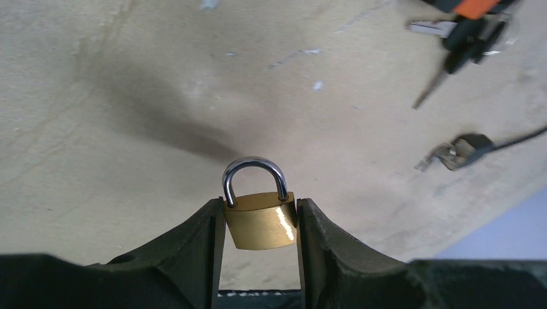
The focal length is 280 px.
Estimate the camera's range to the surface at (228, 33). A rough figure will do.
12 cm

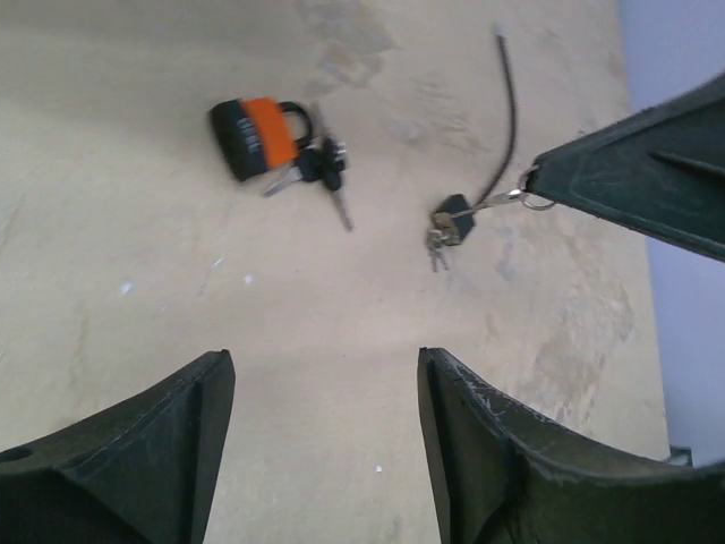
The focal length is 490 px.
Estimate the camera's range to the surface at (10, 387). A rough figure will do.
22 cm

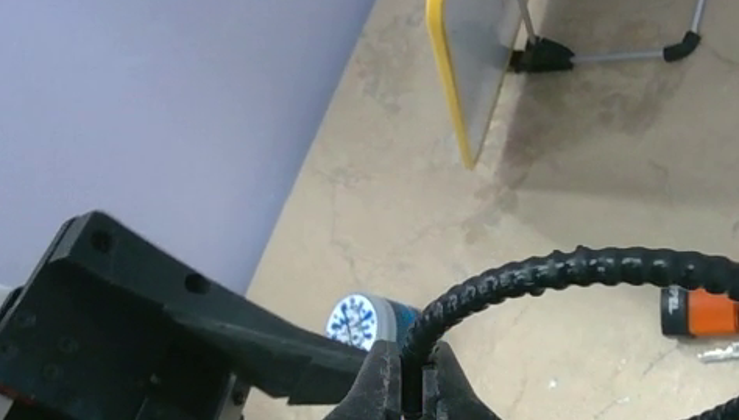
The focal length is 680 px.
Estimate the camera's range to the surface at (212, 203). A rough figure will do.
76 cm

